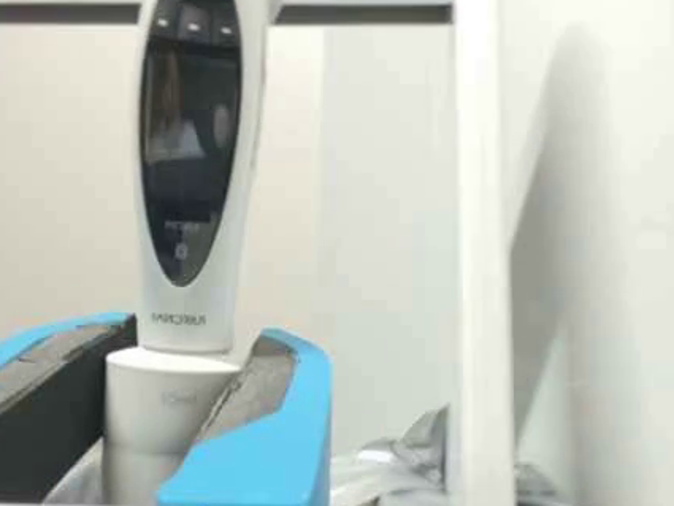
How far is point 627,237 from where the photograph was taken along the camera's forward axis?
1.056 ft

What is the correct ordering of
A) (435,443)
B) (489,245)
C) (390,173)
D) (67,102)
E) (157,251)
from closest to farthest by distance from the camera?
1. (157,251)
2. (489,245)
3. (435,443)
4. (390,173)
5. (67,102)

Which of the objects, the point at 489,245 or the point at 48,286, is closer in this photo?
the point at 489,245

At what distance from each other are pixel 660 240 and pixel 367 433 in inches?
11.16

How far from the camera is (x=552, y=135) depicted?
36.3 centimetres

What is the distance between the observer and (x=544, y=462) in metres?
0.368

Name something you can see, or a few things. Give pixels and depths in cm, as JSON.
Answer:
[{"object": "pipette", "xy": [205, 279], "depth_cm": 12.8}]

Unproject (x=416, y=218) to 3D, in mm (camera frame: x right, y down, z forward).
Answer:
(53, -23, 461)

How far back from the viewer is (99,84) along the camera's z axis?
3.666ft

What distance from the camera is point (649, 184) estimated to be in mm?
312

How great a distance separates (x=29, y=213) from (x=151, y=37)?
43.75 inches

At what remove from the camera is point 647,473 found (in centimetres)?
31.2

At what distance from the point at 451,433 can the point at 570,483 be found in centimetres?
8.9

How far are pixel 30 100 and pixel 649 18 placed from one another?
1.026m

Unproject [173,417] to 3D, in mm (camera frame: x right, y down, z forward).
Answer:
(-29, 29, 124)

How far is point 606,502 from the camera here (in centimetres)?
33.3

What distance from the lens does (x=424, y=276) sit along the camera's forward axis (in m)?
0.449

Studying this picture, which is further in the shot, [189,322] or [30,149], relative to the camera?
[30,149]
